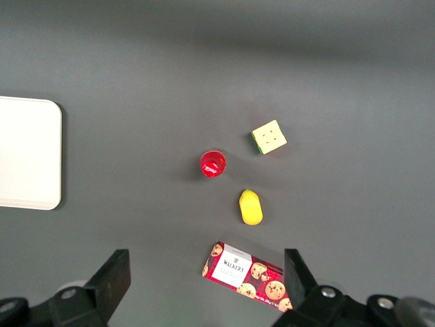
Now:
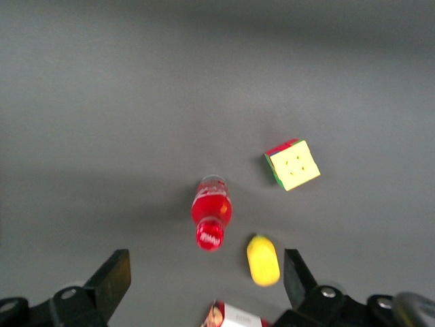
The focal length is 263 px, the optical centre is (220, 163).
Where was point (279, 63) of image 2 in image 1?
[259, 69]
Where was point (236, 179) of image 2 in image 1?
[231, 150]
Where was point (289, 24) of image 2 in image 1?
[265, 42]
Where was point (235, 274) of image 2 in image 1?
[231, 220]
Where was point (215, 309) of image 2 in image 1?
[217, 245]
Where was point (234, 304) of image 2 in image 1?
[231, 244]
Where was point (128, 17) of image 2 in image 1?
[157, 41]
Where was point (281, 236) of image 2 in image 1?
[263, 190]
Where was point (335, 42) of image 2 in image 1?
[297, 54]
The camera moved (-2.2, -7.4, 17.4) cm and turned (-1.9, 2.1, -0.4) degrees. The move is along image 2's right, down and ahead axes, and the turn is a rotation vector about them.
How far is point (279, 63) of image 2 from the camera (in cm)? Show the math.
Same point in image 1: (259, 69)
Lens distortion: small
Without the rotation = (259, 69) rotated by (1.9, -2.1, 0.4) degrees = (250, 60)
Disparity in x = 250 - 279 = -29 px
Pixels from centre = 250 - 220 = 30 px
Depth = (focal length · move right - pixels from centre · move ahead) / disparity = (263 · (-2.2) - 30 · 17.4) / (-29) = (-578.6 - 522) / (-29) = -1100.6 / (-29) = 38.0 cm
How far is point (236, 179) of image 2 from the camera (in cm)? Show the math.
Same point in image 1: (231, 150)
Lens distortion: small
Without the rotation = (231, 150) rotated by (1.9, -2.1, 0.4) degrees = (221, 141)
Disparity in y = 141 - 179 = -38 px
Pixels from centre = 141 - 163 = -22 px
Depth = (focal length · move down - pixels from centre · move ahead) / disparity = (263 · (-7.4) - (-22) · 17.4) / (-38) = (-1946.2 - (-382.8)) / (-38) = -1563.4 / (-38) = 41.1 cm
